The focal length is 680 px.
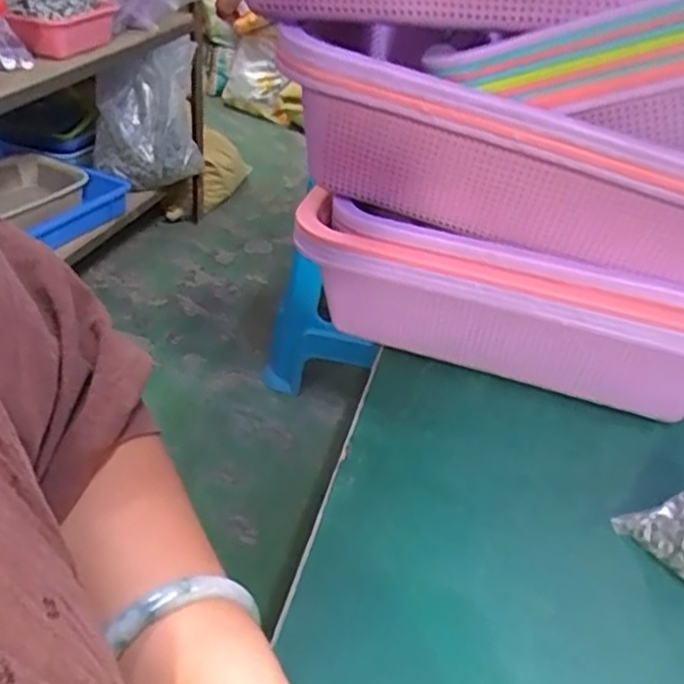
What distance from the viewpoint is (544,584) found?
0.345 metres

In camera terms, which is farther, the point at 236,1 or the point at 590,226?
the point at 236,1

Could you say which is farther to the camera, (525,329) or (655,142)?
(525,329)

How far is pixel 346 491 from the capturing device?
376 millimetres

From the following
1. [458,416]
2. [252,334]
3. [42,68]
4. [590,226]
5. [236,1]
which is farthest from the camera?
[236,1]

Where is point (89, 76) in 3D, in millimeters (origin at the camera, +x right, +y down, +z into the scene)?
(-723, -759, 1953)

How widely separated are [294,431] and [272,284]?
61.5 centimetres

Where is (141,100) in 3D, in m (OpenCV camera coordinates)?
(-0.510, -0.615, 1.740)

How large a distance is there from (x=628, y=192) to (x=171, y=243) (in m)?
1.872

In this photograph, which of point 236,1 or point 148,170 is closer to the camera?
point 148,170

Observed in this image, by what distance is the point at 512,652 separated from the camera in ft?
1.024

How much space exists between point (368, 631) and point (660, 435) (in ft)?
0.820

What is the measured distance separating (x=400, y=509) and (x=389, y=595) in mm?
53

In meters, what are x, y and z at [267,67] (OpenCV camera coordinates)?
(-0.302, -1.108, 2.757)

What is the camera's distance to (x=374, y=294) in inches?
17.38

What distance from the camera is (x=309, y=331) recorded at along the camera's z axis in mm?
1498

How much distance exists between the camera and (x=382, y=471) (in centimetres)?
39.5

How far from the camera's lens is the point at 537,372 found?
0.452 meters

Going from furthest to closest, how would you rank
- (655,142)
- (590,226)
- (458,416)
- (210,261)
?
(210,261) → (458,416) → (590,226) → (655,142)

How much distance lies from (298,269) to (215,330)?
0.982 feet

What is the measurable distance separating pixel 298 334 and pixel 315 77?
1.160m

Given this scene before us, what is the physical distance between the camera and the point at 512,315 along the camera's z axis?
404 mm

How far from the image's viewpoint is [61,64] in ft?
4.603
